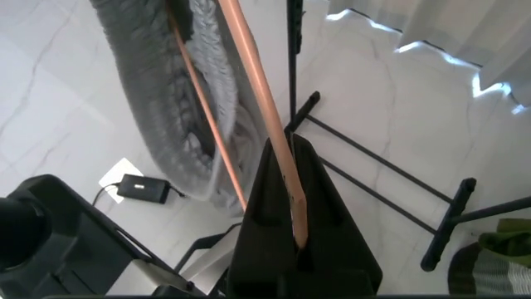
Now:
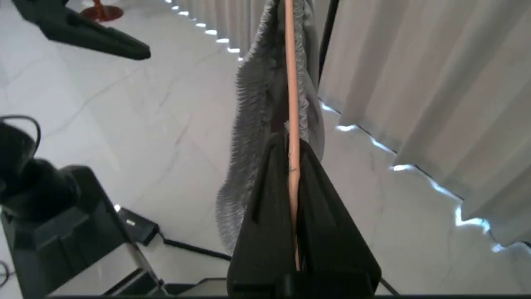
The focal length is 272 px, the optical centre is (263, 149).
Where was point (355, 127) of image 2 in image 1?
[348, 12]
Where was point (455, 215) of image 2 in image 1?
[472, 86]
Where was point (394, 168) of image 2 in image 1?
[400, 49]
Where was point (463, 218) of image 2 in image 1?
[482, 88]
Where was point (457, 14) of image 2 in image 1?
out of view
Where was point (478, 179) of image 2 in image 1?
[499, 39]
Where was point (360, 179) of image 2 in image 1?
[365, 73]
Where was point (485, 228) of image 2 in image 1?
[506, 92]
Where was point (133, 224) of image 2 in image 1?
[143, 187]
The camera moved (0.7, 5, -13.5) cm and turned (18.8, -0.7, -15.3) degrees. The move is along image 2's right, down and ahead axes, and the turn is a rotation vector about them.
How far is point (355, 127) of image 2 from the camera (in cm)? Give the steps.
Match in image 1: (348, 12)
Lens distortion: small
Without the rotation = (348, 12) rotated by (-18.8, 0.7, 15.3) degrees = (363, 134)
Parallax in x = 363 - 355 = 8 px, too small to triangulate
Depth by eye ≈ 175.2 cm
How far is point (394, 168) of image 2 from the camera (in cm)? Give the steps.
Match in image 1: (400, 49)
Lens distortion: small
Without the rotation = (400, 49) rotated by (-18.8, 0.7, 15.3) degrees = (408, 179)
Parallax in x = 408 - 394 = 14 px
Pixels from centre = 408 - 263 = 145 px
Depth = (focal length · move right - pixels from centre · move ahead) / parallax = (272 · 0.7 - 145 · (-13.5)) / 14 = (190.4 - (-1957.5)) / 14 = 2147.9 / 14 = 153.4 cm
